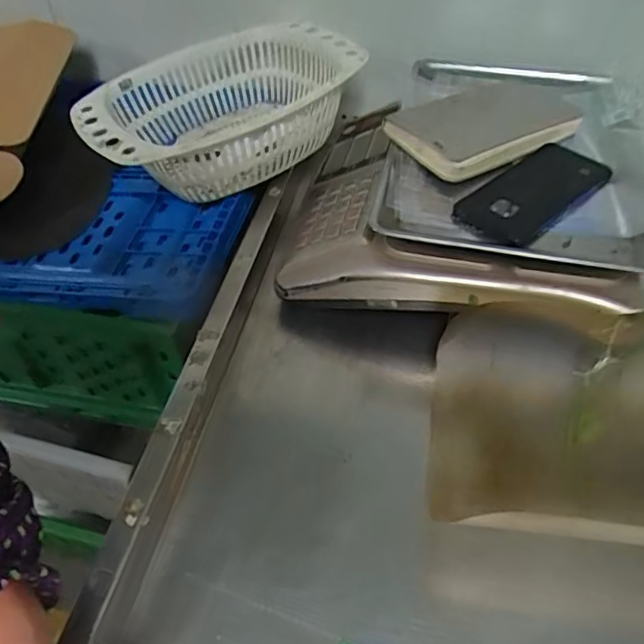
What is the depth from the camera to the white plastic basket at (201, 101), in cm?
63.6
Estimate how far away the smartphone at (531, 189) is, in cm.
52.3
